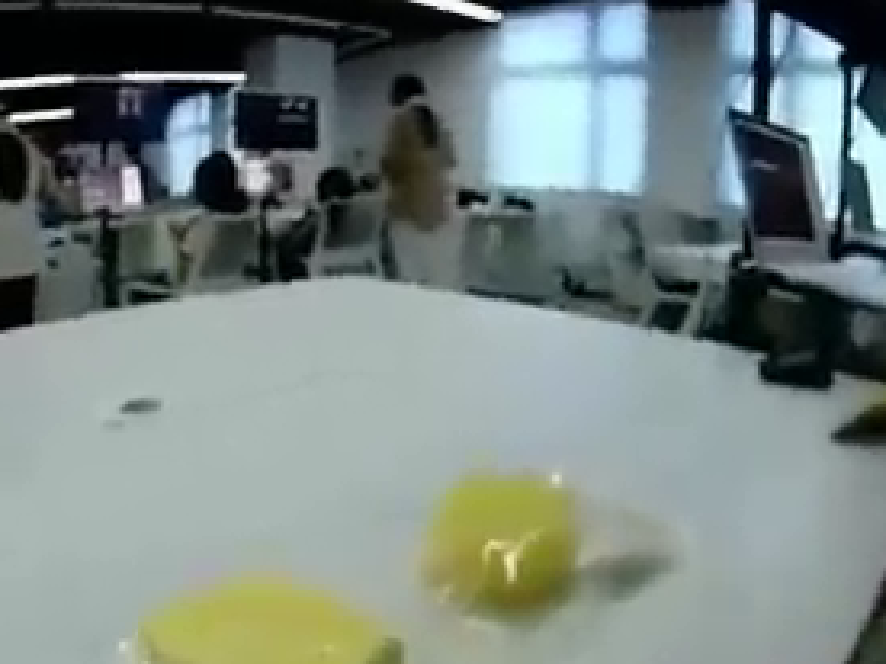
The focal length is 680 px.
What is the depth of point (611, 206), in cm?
470.0
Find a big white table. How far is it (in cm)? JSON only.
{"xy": [11, 527], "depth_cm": 38.5}
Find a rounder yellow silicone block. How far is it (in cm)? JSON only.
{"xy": [502, 537], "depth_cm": 32.9}
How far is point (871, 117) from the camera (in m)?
1.484
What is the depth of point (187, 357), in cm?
78.9
